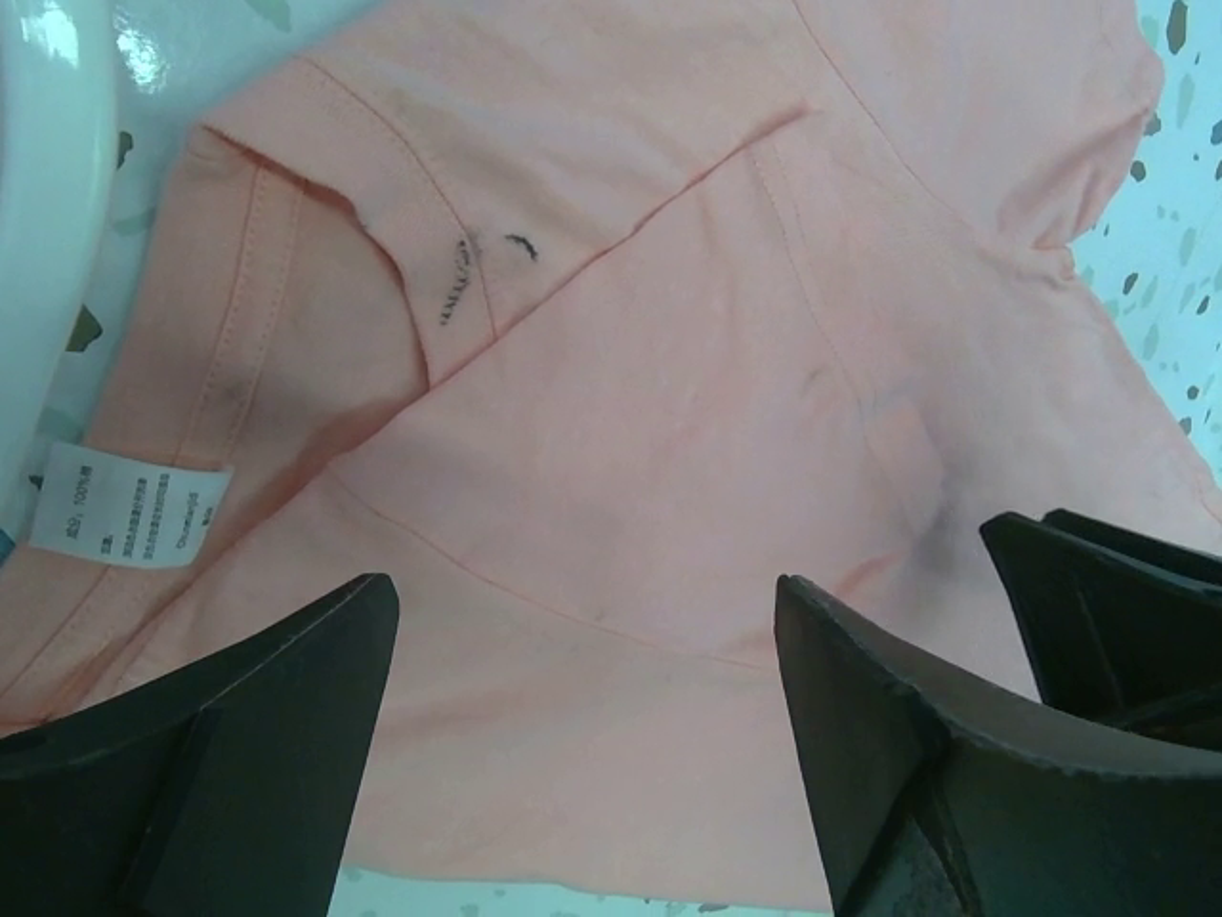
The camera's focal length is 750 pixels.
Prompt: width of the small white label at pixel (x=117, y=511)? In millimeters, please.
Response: I'd estimate 24 millimeters.

